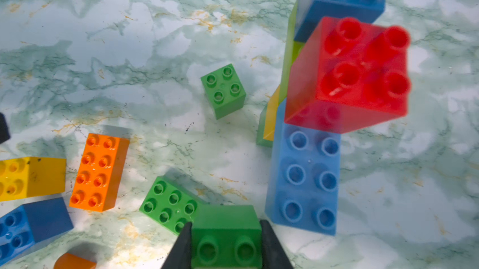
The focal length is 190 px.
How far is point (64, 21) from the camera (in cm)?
23.0
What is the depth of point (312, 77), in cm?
7.7
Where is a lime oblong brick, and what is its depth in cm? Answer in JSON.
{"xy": [171, 205], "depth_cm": 16.8}
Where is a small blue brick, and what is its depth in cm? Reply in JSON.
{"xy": [301, 205], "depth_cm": 9.6}
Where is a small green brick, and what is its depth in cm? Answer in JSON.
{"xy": [224, 89], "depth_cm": 16.9}
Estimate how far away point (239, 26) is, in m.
0.226
